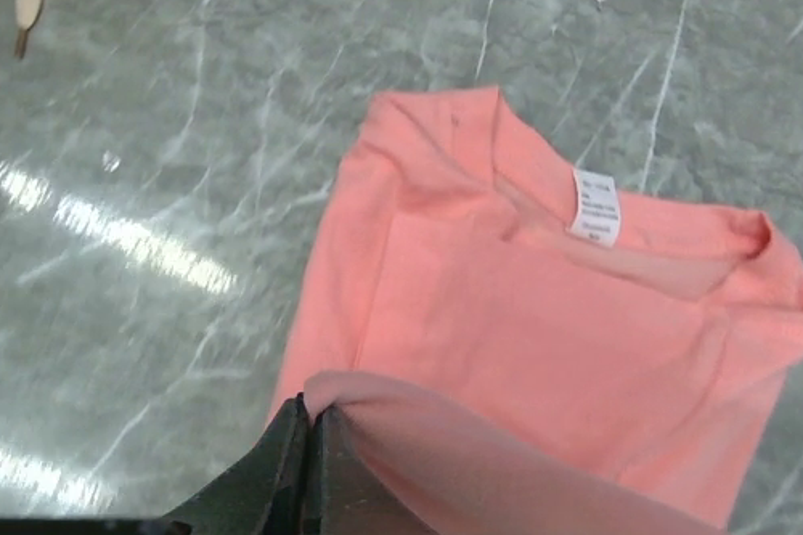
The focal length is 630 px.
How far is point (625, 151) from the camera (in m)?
0.316
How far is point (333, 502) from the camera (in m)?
0.087
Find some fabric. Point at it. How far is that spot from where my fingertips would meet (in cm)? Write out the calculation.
Where the fingertips would meet: pixel (314, 418), depth ~ 14.9 cm
Fabric: pixel (633, 359), depth ~ 31.4 cm
Forward = object depth - fingertip depth = 31.4 - 14.9 = 16.5 cm
Right of the fingertips ~ 15.3 cm
Down from the fingertips ~ -1.0 cm
Straight-line distance = sqrt(forward**2 + right**2 + down**2) = sqrt(16.5**2 + 15.3**2 + (-1.0)**2) = 22.5 cm
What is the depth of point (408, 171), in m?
0.279
